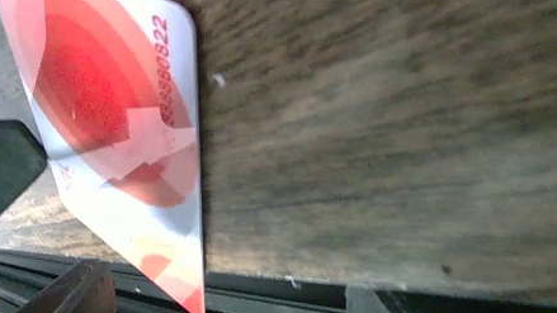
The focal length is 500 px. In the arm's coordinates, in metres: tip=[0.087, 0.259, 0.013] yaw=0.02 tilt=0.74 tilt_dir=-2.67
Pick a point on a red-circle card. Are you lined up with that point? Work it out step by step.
Red-circle card: pixel (103, 48)
Where the gripper would land, going straight down: (242, 278)
Offset right in the picture: about -0.030 m
Offset up in the picture: about 0.042 m
Picture right, in the arm's axes = (cos(yaw), sin(yaw)) = (cos(0.02), sin(0.02)) = (1.000, 0.020)
Picture up, in the arm's axes = (-sin(yaw), cos(yaw)) = (-0.020, 1.000)
Move = offset right * picture right + offset up * picture up = -0.030 * (1.000, 0.020) + 0.042 * (-0.020, 1.000) = (-0.031, 0.041) m
Target = tip + move = (0.087, 0.259) + (-0.031, 0.041) = (0.056, 0.300) m
Distance to move = sqrt((-0.031)^2 + 0.041^2) = 0.051 m
Lined up (within 0.02 m)? 0.051 >= 0.02, so no
